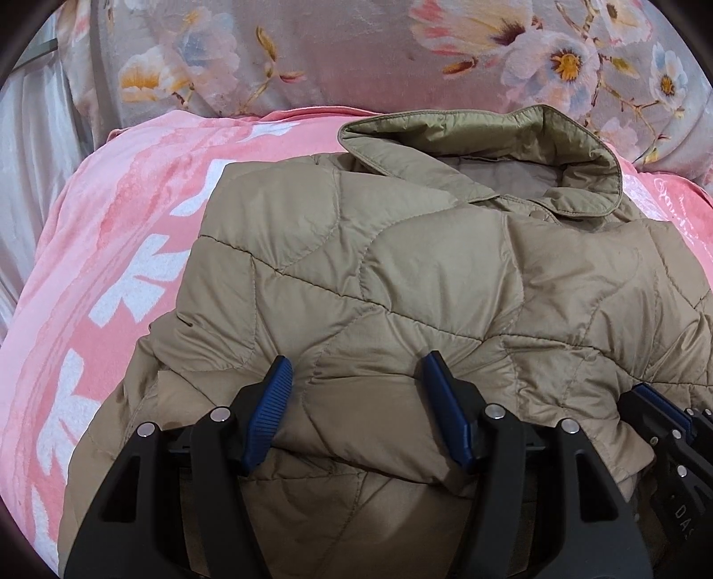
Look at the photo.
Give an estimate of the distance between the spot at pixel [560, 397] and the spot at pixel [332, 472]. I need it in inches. 3.7
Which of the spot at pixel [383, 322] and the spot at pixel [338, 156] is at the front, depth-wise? spot at pixel [383, 322]
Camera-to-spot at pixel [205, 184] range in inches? 11.2
